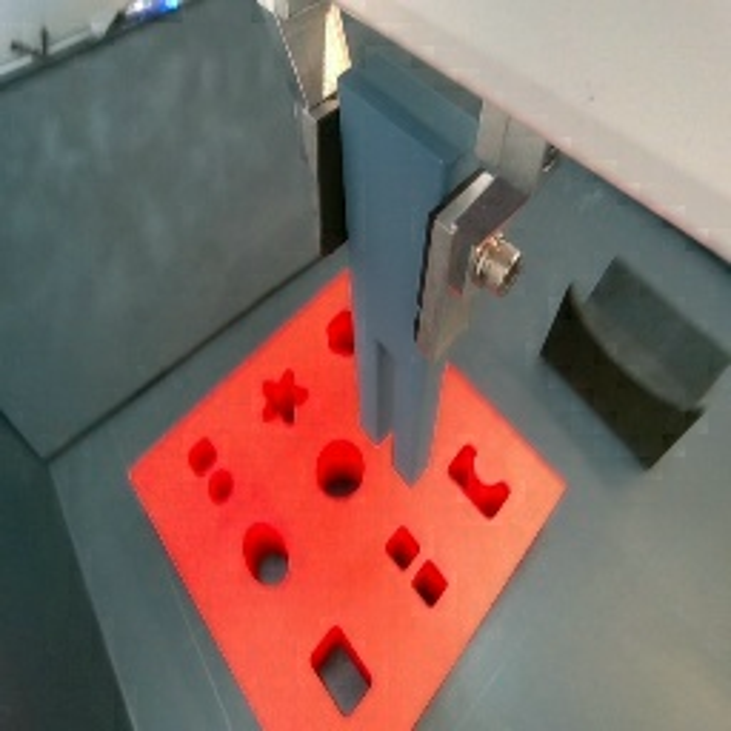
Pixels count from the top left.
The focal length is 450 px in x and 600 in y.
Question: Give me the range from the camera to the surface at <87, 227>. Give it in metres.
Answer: approx. 0.383 metres

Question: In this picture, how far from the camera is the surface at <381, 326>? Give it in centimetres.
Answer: approx. 17.6 centimetres

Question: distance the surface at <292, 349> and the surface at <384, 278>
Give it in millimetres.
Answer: approx. 229 millimetres

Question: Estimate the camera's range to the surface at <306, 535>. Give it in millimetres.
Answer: approx. 310 millimetres

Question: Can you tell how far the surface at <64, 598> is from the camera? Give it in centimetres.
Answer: approx. 31.8 centimetres

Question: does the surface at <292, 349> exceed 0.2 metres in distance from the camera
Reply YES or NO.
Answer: YES

